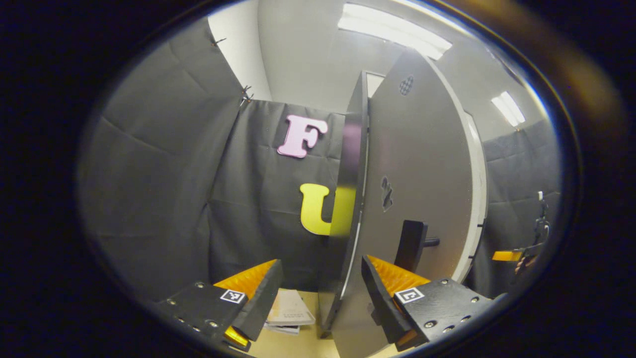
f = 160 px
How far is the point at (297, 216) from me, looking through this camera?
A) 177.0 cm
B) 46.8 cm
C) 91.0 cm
C) 91.0 cm
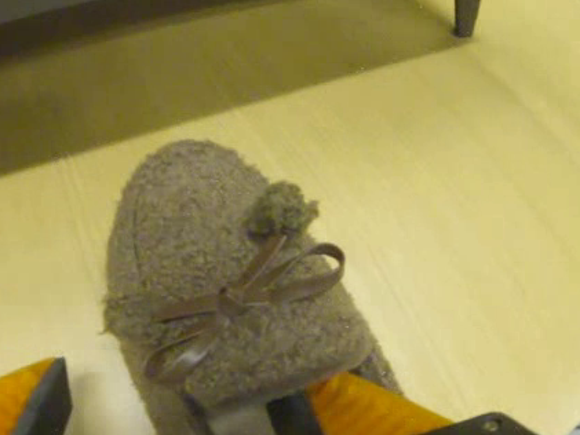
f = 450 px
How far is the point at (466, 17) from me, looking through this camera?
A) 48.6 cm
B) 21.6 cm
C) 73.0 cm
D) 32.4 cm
D) 32.4 cm
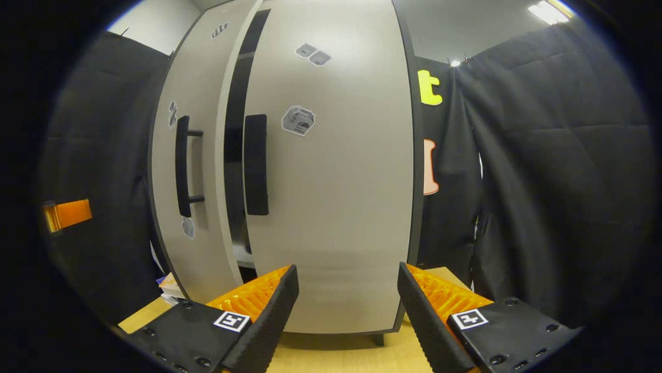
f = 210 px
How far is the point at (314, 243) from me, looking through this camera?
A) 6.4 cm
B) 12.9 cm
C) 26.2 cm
C) 26.2 cm
